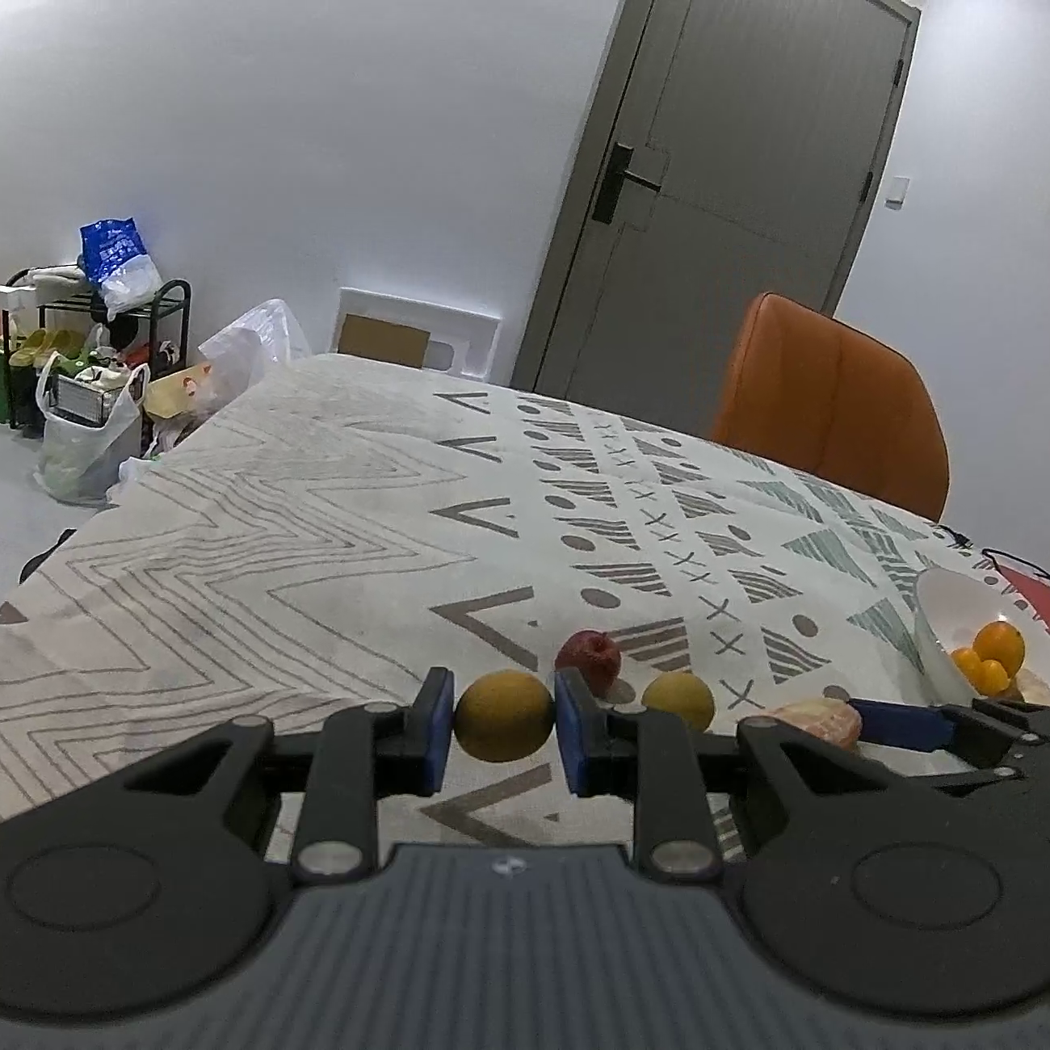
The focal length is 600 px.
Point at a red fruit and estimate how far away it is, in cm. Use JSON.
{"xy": [586, 650], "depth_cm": 21.6}
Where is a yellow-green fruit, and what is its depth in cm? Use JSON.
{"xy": [681, 694], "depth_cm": 20.4}
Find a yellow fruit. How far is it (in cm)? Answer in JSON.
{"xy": [999, 640], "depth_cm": 28.8}
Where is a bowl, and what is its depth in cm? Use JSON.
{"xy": [955, 603], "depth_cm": 32.5}
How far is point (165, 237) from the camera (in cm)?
138.6
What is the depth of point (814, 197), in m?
1.380
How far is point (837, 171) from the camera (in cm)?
132.9
